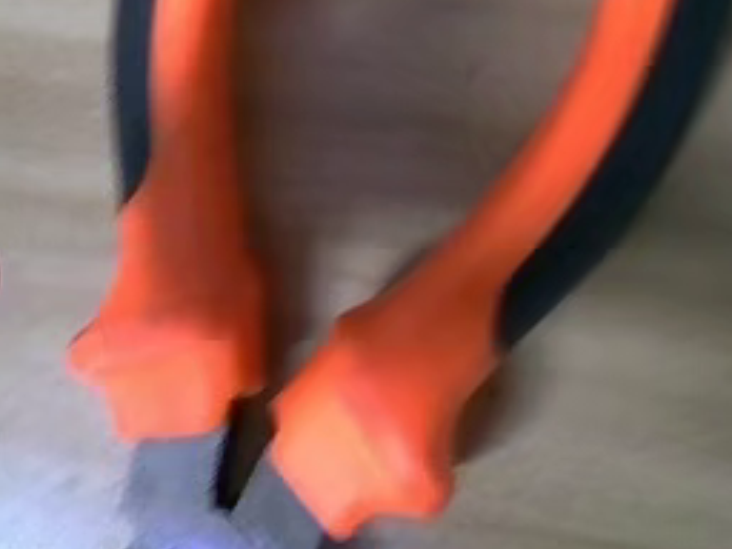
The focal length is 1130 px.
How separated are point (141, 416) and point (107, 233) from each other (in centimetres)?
2.8

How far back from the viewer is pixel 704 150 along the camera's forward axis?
129 millimetres

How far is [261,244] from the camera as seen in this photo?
0.136m

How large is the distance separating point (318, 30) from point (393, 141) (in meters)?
0.016

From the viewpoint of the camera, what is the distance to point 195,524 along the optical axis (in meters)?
0.124

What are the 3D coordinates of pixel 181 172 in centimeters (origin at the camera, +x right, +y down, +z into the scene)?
(-2.0, -1.1, 12.3)

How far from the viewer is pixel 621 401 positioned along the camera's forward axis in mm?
132

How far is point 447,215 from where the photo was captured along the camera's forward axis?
0.437 feet

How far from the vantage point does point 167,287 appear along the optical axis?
0.121 m

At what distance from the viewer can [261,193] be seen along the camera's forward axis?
0.445ft

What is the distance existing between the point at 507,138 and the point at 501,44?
0.037 feet

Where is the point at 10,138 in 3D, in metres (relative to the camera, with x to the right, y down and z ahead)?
(-0.047, -0.018, 0.143)

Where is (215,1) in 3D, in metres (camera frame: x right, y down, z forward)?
(-0.017, -0.031, 0.125)

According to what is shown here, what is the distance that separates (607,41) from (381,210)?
0.032m

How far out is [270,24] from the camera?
135 mm

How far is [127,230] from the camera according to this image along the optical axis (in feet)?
0.407

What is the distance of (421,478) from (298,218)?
0.116 ft

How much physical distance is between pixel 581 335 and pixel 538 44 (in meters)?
0.034
